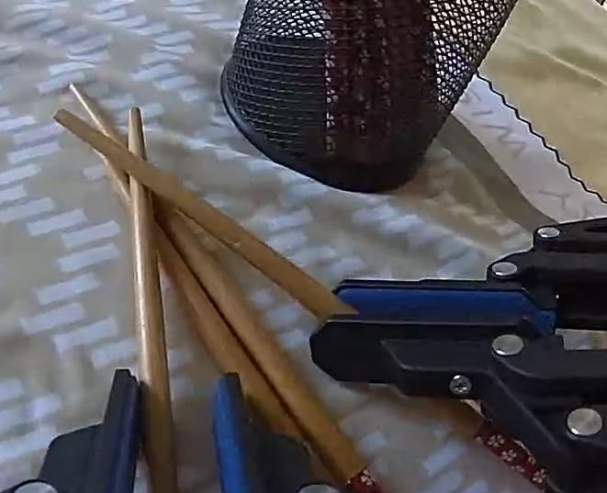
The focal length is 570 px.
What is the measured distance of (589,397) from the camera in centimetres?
10.2

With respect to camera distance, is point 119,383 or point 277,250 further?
point 277,250

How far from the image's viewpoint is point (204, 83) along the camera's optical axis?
7.68 inches

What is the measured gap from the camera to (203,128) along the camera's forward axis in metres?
0.182

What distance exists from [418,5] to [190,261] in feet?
0.300

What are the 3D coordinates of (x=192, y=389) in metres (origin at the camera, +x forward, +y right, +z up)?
(0.129, -0.026, -0.034)

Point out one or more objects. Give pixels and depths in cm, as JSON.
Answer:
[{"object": "chopstick", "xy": [151, 298], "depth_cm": 13.4}]

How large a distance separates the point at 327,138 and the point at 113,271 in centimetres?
7.7

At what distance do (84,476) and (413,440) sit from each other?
9.1cm

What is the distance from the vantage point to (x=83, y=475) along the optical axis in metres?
0.081

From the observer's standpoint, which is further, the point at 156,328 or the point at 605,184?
the point at 605,184

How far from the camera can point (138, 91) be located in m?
0.181

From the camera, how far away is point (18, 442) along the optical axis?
0.349 ft

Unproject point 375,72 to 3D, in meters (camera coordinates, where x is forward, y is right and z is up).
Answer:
(0.155, 0.022, 0.049)

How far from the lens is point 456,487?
5.49 inches

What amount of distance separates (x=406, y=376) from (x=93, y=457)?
71 millimetres

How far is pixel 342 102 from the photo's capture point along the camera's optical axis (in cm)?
16.4

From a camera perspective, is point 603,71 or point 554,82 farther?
point 603,71
